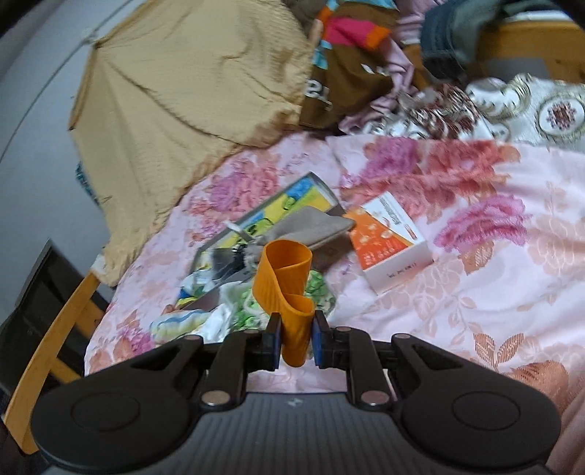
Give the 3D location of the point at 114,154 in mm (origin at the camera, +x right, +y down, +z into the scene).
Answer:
(-866, -478, 1018)

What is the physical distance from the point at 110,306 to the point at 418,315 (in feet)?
2.164

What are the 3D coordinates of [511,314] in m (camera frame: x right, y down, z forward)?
(0.160, 0.044, 0.151)

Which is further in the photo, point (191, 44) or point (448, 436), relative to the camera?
point (191, 44)

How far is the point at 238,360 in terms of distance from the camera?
2.96 inches

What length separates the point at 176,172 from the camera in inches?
34.77

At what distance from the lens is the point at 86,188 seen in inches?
45.55

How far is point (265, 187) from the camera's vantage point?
751mm

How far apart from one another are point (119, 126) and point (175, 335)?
113.8 centimetres

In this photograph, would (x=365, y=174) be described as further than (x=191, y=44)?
No

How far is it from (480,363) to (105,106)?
156.7 cm

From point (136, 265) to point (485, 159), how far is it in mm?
844

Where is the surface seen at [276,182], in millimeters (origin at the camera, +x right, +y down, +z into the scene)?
(-54, -200, 742)

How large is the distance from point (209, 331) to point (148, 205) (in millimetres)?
813

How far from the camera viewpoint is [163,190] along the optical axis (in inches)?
34.80

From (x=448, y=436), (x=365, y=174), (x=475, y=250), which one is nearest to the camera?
(x=448, y=436)

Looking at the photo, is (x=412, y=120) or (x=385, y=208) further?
(x=412, y=120)

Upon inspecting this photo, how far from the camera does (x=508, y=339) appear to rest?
0.143 meters

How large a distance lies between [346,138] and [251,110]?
451mm

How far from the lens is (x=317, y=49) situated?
63.6cm

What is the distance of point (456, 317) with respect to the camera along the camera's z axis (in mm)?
187

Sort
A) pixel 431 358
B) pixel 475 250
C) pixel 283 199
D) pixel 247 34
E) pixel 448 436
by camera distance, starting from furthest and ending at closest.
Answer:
pixel 247 34 → pixel 283 199 → pixel 475 250 → pixel 431 358 → pixel 448 436

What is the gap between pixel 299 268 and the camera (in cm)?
15.6
